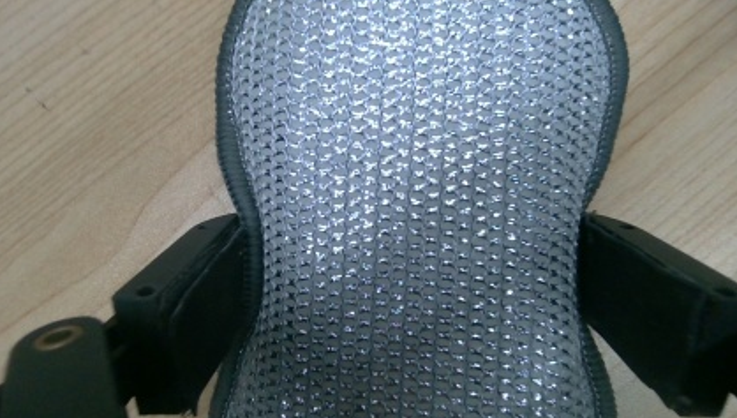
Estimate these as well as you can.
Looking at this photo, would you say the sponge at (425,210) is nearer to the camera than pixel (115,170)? yes
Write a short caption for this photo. Shiny silver scrubbing pad on wood
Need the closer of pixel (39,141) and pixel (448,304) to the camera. pixel (448,304)
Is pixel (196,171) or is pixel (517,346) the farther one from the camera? pixel (196,171)
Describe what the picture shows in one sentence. A shiny silver mesh pad with dark stitched edging and curved-in sides lies on a light wood-grain surface, with a black gripper finger on either side of it.
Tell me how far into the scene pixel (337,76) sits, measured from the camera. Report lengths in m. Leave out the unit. 0.080
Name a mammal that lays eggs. The platypus is a mammal that lays eggs.
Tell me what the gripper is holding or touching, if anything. A silver mesh scrubbing pad
